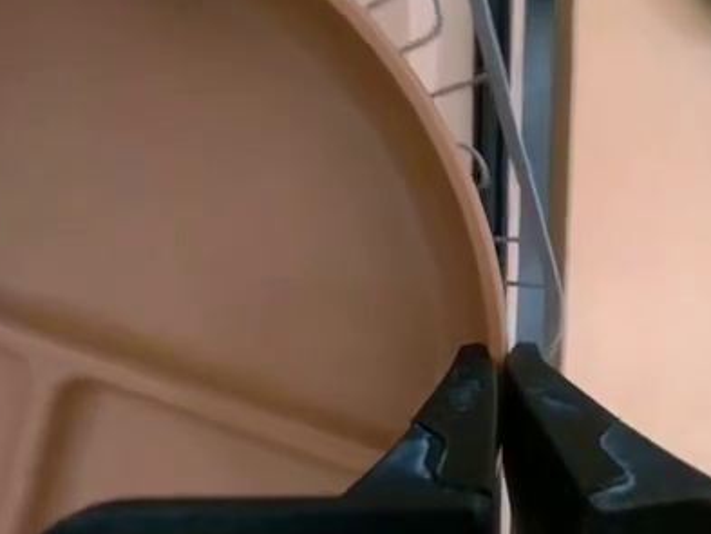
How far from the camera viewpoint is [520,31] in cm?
42.9

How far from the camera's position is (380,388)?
0.411 feet

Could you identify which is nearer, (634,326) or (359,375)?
(359,375)

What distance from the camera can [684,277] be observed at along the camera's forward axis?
538 millimetres

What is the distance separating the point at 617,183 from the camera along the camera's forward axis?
49.4 cm

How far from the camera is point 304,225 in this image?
0.129m

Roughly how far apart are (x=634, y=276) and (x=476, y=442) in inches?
19.99

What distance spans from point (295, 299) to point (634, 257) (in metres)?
0.465

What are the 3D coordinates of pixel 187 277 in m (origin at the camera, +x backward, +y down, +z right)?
(-0.135, 0.002, -0.037)

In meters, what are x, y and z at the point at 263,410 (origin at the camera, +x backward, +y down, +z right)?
(-0.130, 0.031, -0.020)

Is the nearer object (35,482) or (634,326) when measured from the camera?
(35,482)

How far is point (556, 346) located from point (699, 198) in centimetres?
22.2

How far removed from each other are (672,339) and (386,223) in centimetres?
52.0

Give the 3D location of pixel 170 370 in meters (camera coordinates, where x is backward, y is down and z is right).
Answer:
(-0.135, 0.023, -0.040)

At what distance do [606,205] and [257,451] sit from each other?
17.56 inches

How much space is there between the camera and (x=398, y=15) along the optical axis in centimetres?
39.6

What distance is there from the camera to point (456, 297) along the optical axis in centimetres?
11.9

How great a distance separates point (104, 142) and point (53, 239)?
0.98 inches

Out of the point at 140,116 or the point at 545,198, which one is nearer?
the point at 140,116

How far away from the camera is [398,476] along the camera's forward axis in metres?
0.060

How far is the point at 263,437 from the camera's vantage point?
0.129 metres
